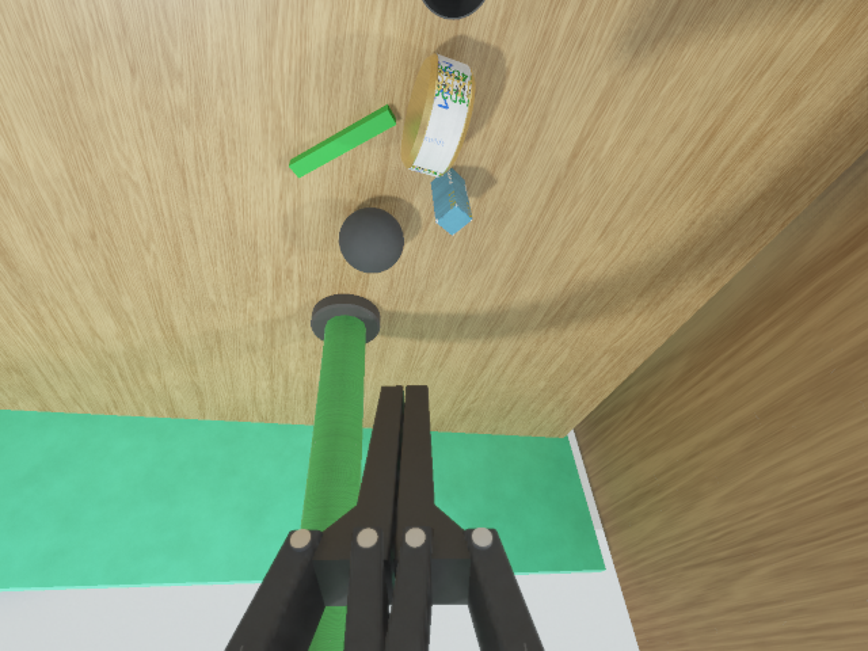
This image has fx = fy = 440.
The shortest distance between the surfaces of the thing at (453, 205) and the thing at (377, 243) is 44 millimeters.
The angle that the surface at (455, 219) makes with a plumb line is 89 deg.
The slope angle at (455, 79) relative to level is 65 deg.
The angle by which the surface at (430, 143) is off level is 1 deg.
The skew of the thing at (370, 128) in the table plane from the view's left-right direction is 27 deg.
